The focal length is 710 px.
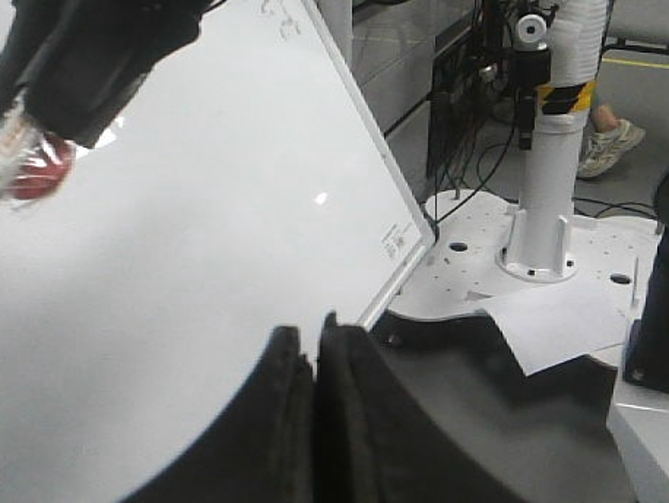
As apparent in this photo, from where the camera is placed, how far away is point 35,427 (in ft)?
1.449

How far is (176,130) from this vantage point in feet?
1.903

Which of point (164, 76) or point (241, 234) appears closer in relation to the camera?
point (164, 76)

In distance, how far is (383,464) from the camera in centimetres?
8.1

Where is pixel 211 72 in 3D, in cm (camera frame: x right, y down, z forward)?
(-11.0, -16.0, 63.1)

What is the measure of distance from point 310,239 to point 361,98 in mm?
227

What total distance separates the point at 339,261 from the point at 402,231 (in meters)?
0.150

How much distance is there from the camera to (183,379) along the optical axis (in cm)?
53.9

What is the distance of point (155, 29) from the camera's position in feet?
0.920

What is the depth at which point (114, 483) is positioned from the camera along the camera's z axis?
0.476 metres

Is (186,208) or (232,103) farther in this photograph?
(232,103)

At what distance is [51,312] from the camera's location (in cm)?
46.5

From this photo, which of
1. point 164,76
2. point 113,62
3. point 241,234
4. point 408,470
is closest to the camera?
point 408,470

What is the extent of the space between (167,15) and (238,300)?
34.9 centimetres

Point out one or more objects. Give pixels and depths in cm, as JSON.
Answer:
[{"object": "white robot pedestal", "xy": [541, 187], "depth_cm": 202.5}]

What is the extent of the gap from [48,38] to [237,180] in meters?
0.372

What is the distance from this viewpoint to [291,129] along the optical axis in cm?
71.5

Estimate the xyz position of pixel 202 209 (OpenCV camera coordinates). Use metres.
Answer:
(-0.109, -0.034, 0.589)
